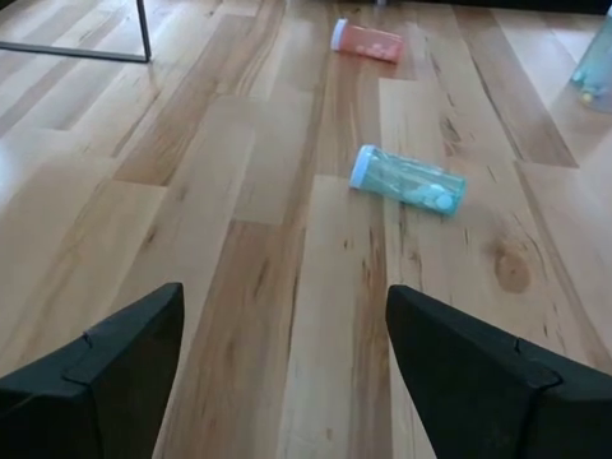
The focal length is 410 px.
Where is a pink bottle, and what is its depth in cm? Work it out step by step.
Pixel: (369, 42)
Endpoints: (333, 32), (401, 49)
Apparent size = sqrt((401 - 333)**2 + (49 - 32)**2) = 70 px
Real size ~ 6.4 cm
Distance = focal length * real size / apparent size = 410 * 6.4 / 70 = 37.5 cm
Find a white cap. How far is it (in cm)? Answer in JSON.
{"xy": [343, 21], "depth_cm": 37.8}
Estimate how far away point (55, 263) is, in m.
0.216
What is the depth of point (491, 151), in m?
0.287
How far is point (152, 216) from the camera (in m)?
0.240
